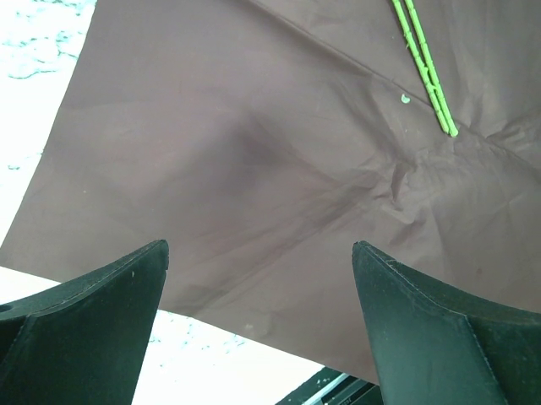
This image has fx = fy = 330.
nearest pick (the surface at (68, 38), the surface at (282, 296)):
The surface at (68, 38)
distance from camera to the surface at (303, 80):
28.8 centimeters
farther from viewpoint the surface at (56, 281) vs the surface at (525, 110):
The surface at (525, 110)
